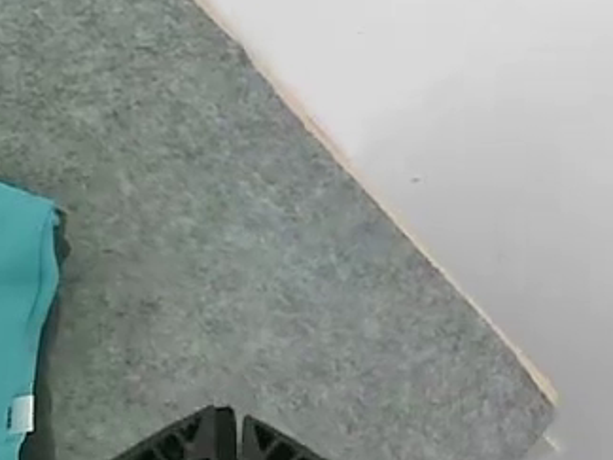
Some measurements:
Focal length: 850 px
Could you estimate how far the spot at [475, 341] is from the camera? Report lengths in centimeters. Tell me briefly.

The spot at [475, 341] is at a depth of 51.0 centimeters.

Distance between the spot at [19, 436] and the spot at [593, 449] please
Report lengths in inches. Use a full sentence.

The actual distance between the spot at [19, 436] and the spot at [593, 449] is close to 29.8 inches.

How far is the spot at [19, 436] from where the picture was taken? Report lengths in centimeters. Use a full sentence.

The camera sees the spot at [19, 436] at a depth of 31.9 centimeters.

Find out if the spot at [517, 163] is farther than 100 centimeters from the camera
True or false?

False.

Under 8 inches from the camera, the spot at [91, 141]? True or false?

False.

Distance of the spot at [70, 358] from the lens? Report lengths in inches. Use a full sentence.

In this image, the depth of the spot at [70, 358] is roughly 15.6 inches.

